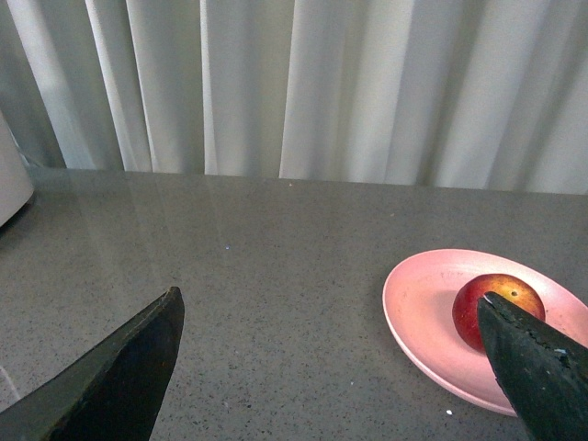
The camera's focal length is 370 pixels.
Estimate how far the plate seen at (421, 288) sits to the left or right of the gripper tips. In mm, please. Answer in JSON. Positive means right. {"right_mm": 150}
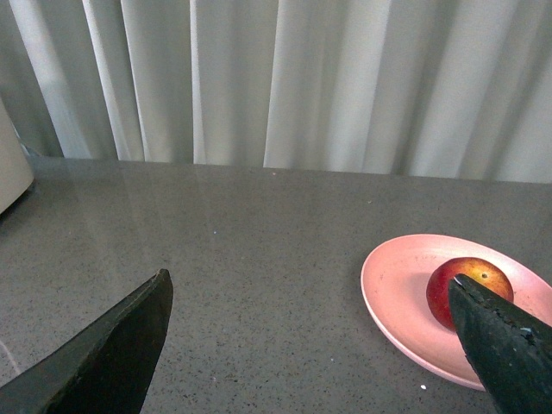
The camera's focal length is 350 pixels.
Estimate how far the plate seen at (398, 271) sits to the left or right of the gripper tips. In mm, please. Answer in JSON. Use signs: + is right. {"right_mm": 153}
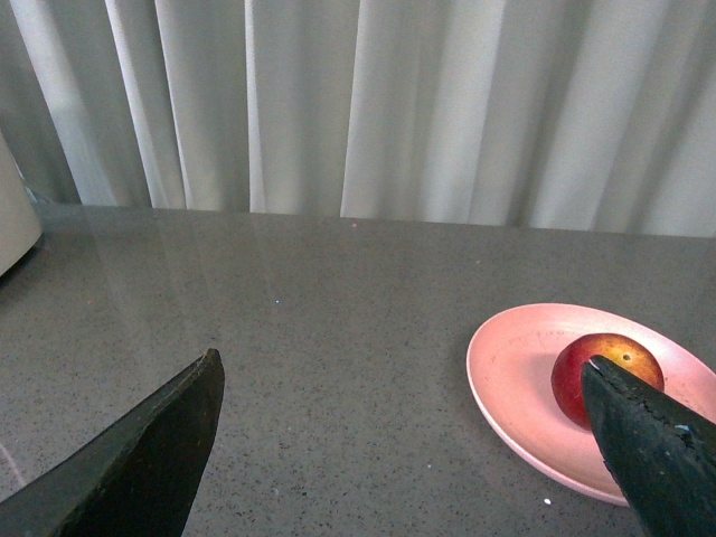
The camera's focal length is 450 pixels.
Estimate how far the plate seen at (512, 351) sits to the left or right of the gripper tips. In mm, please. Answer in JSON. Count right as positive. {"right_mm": 150}
